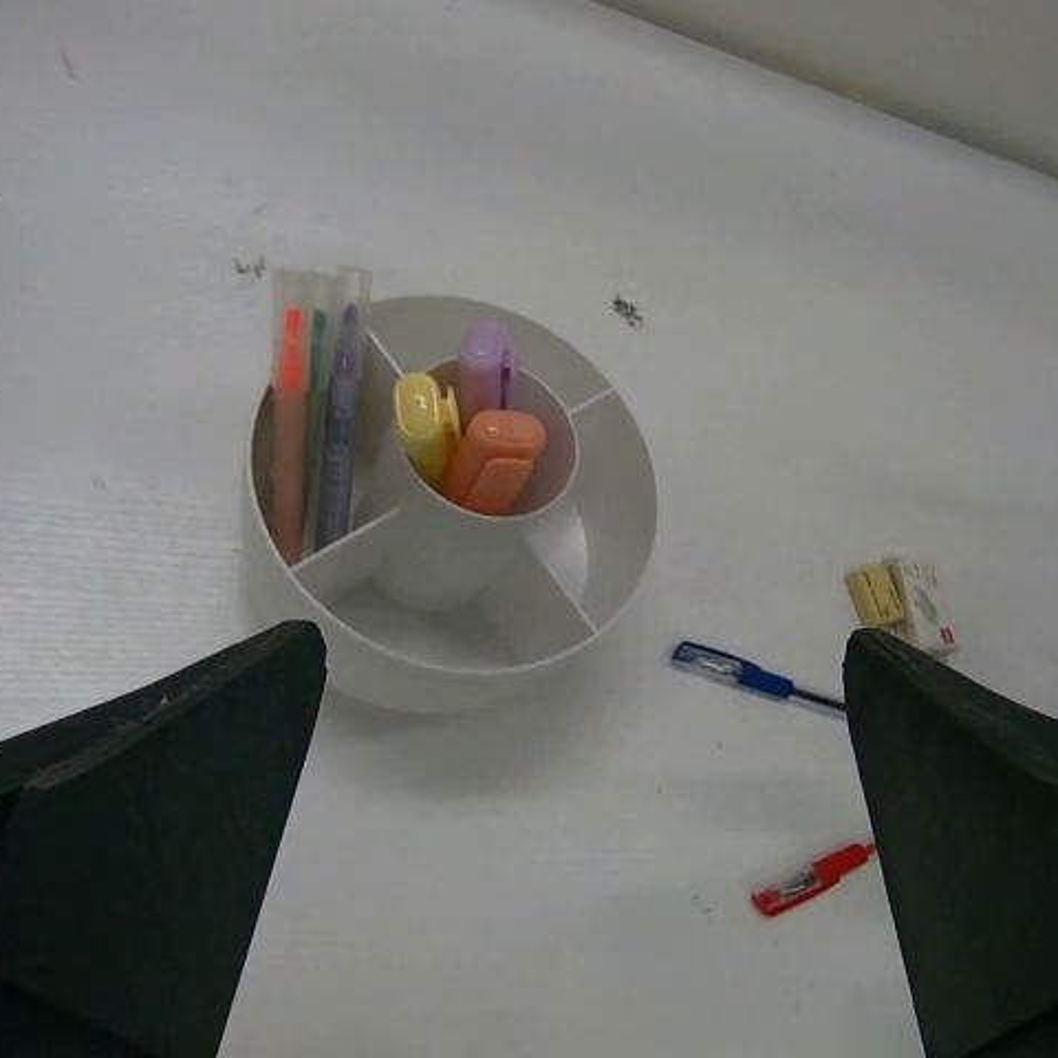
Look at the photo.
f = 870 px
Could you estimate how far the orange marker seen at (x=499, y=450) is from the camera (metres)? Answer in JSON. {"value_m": 0.252}
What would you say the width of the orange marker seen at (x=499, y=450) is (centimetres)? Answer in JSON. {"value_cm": 2.2}
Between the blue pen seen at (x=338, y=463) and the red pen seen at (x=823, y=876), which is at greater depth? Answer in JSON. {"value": "red pen"}
